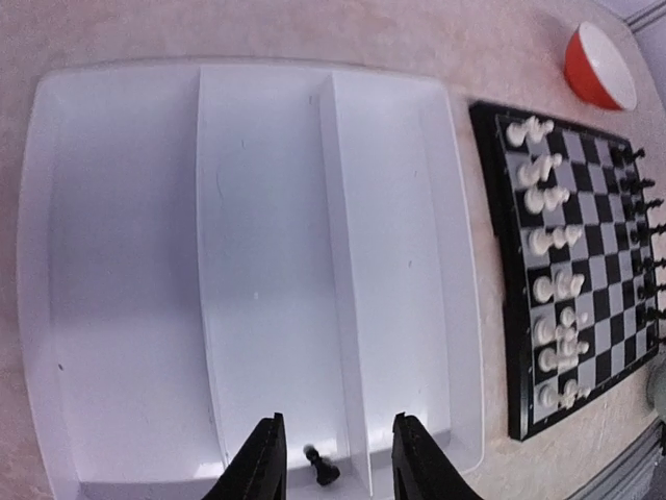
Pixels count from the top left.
Operator: For alignment with the black pawn at column 327, row 471, how much vertical motion in the tool frame does the gripper need? Answer in inches. Just the number. Use signs: + is up.
Robot: -4.8
Operator: How long is a straight line from the fingertips to the white rectangular partitioned tray at column 246, row 242? Answer in inches. Just the number.
Robot: 5.6
Operator: What's the remaining forward stroke to the black-and-white checkered chessboard at column 622, row 343? Answer in inches. Just the number.
Robot: 6.4
Operator: Where does the black-and-white checkered chessboard at column 622, row 343 sit, left or right, with respect to the gripper?
Robot: right
Operator: The black pawn at column 327, row 471: how far in front of the fingers, along the direction the hand points? Answer in inches. Just the number.
Robot: 2.2
Operator: Give the horizontal offset in the image from the fingertips to the black pawn at column 327, row 471. Answer in inches. Just the number. Positive means left.
Robot: +0.2
